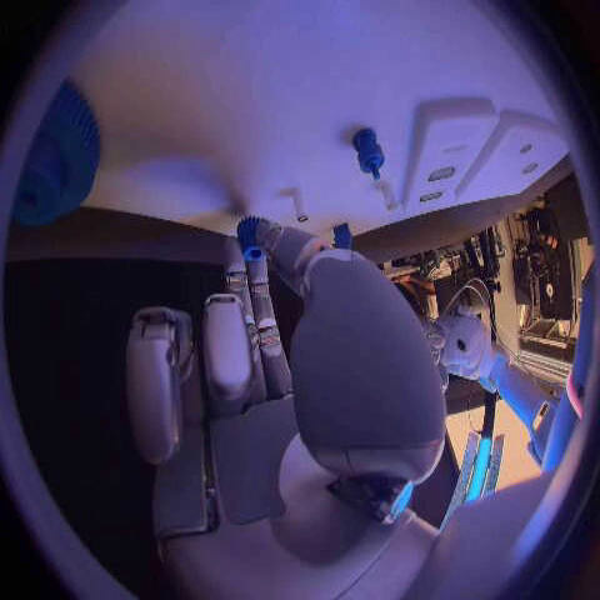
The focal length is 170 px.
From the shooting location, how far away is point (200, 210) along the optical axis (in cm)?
10.1

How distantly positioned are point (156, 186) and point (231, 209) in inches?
2.15

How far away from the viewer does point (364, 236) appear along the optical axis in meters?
0.25

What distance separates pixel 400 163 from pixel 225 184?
118 millimetres

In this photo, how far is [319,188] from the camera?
112 mm

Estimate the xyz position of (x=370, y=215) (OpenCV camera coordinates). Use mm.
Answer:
(86, -77, 172)

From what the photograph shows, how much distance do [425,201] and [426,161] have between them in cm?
7.2

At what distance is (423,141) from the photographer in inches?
2.48

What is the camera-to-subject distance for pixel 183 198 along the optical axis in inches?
3.29

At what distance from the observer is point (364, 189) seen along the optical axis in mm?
120

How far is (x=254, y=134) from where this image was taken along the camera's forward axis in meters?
0.06

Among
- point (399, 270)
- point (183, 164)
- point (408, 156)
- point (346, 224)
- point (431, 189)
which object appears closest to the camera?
point (183, 164)

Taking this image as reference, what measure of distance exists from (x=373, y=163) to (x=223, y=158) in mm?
76

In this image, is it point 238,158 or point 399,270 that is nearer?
point 238,158

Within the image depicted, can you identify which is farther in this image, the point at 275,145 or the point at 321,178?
the point at 321,178

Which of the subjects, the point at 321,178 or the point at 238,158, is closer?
the point at 238,158

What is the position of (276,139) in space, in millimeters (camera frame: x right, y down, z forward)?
(-9, -62, 67)

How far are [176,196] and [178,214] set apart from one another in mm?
18

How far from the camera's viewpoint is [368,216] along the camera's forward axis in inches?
6.83

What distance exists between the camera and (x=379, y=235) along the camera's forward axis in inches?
9.81

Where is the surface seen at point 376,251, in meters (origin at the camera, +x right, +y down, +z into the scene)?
(0.191, -0.090, 0.363)

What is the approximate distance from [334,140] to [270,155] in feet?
0.11

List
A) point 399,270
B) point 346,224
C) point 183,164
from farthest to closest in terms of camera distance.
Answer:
point 399,270
point 346,224
point 183,164
